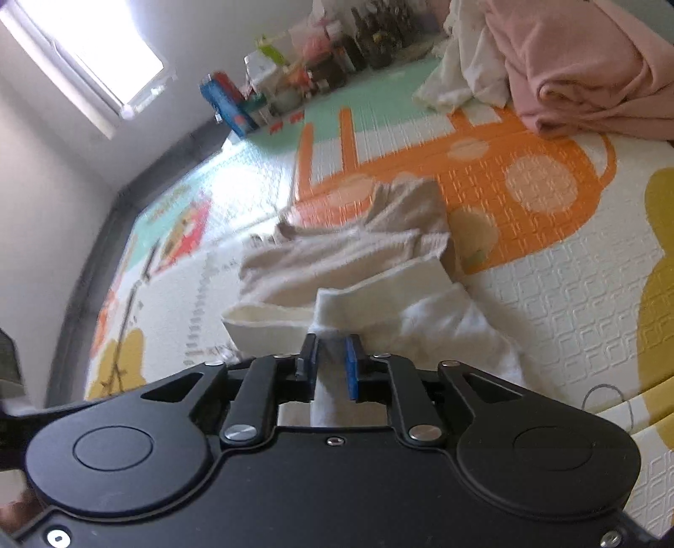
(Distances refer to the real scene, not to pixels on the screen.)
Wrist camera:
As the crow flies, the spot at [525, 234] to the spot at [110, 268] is 180.1 centimeters.
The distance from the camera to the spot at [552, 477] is 3.6 centimeters.
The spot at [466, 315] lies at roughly 15.9 centimeters from the camera.
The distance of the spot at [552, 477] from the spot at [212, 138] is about 159.7 centimeters.
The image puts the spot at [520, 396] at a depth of 6.4 centimeters.
